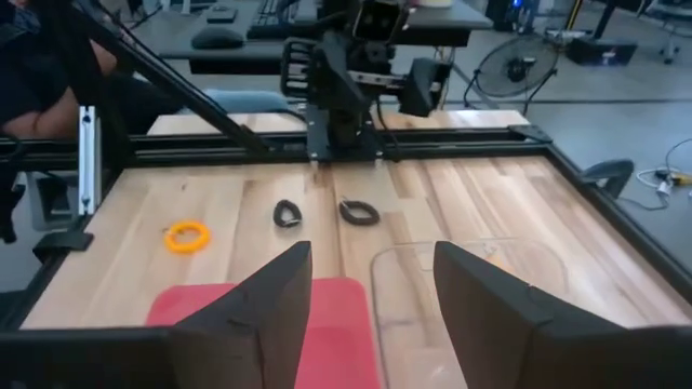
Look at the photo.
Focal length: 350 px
Operator: width check, the orange keychain @ column 184, row 226 vs 11 cm: is it wider
Yes or no?
Robot: No
Operator: Kindly provide the distance between the black keychain @ column 284, row 205 and the orange keychain @ column 184, row 226. Answer in centimetres. Leave out the unit.
Robot: 13.5
